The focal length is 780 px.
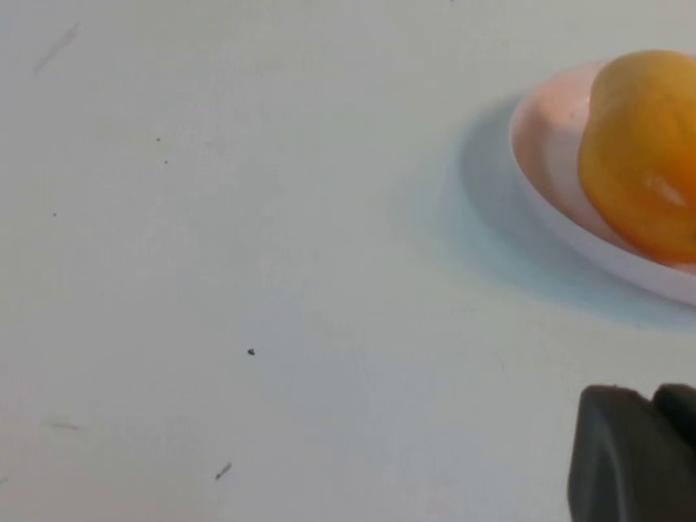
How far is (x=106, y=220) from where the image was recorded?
1.156 ft

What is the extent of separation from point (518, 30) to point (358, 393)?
0.29m

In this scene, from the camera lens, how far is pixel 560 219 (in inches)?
12.50

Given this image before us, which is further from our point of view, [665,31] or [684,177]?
[665,31]

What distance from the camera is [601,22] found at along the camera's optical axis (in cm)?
48.6

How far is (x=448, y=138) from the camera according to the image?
39.7 cm

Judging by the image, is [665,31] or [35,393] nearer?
[35,393]

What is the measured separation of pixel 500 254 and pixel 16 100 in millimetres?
277

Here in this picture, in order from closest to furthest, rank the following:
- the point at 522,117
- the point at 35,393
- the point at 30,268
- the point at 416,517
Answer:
the point at 416,517 < the point at 35,393 < the point at 30,268 < the point at 522,117

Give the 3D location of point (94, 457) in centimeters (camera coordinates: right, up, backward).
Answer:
(-8.4, -6.5, -25.9)

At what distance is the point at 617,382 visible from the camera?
0.911 feet

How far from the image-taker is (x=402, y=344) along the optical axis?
0.29 meters

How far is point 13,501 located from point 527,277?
0.669 ft

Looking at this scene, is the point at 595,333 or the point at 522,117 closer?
the point at 595,333

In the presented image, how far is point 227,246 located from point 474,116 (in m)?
0.15

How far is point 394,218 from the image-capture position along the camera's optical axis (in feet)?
1.15

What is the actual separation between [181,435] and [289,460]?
0.126 ft

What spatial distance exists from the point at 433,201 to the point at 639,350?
11.4 cm

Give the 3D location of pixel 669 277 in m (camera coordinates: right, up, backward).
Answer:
(0.118, -0.006, -0.293)

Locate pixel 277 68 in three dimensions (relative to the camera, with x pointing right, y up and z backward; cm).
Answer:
(-4.0, 11.0, -45.3)

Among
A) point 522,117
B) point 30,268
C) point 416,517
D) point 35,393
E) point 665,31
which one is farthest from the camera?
point 665,31

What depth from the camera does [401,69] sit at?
0.45 metres

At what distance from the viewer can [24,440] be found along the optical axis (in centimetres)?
26.5
